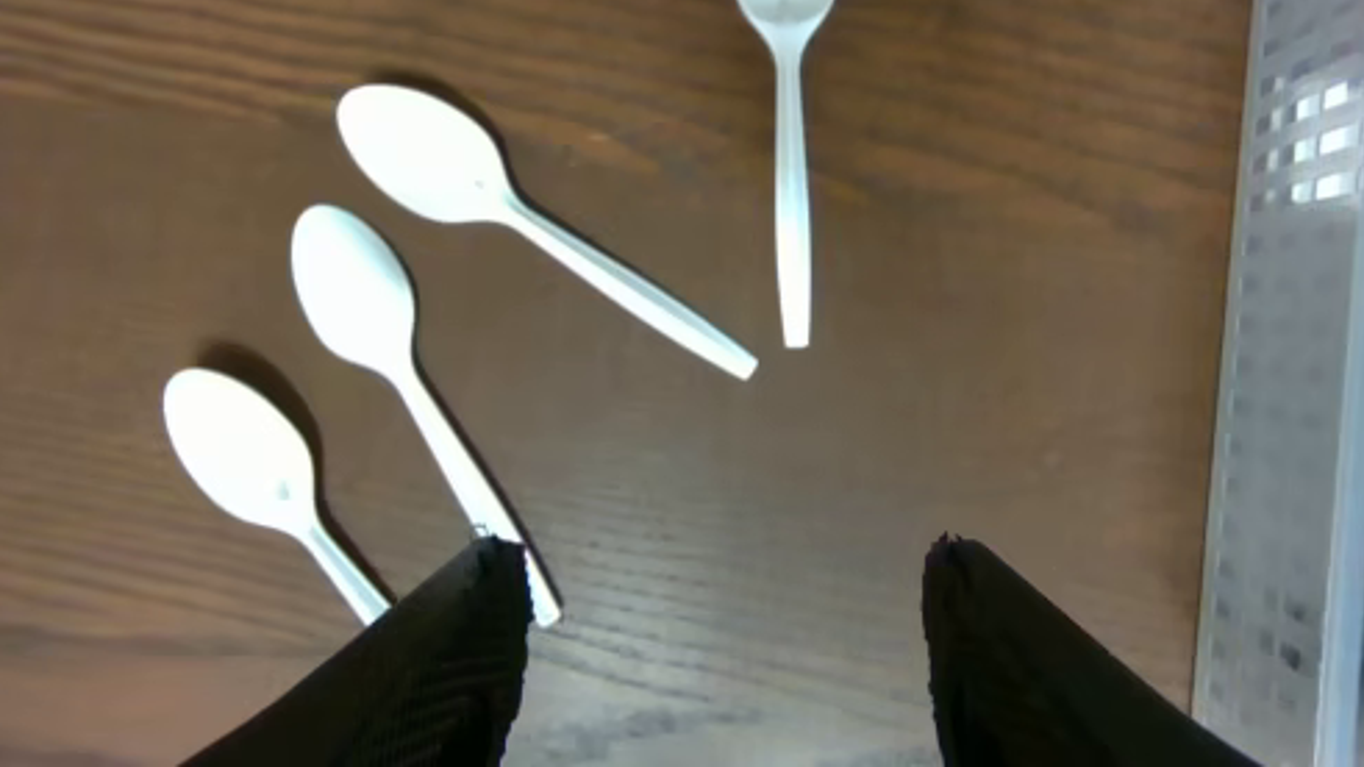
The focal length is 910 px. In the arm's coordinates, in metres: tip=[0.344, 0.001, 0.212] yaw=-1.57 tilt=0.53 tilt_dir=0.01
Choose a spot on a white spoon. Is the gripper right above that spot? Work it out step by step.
White spoon: pixel (237, 437)
Going straight down, the gripper lands at: (715, 411)
Gap right in the picture ≈ -0.165 m
Gap up in the picture ≈ -0.010 m
Picture right, in the arm's axes = (cos(yaw), sin(yaw)) = (cos(-1.57), sin(-1.57)) = (0.001, -1.000)
Picture up, in the arm's axes = (-sin(yaw), cos(yaw)) = (1.000, 0.001)
Move = gap right × picture right + gap up × picture up = -0.165 × (0.001, -1.000) + (-0.010) × (1.000, 0.001) = (-0.010, 0.165) m
New position = tip + move = (0.344, 0.001) + (-0.010, 0.165) = (0.334, 0.166) m
Length of the move = √((-0.010)² + 0.165²) = 0.165 m
Lined up (within 0.02 m)? 0.165 ≥ 0.02, so no
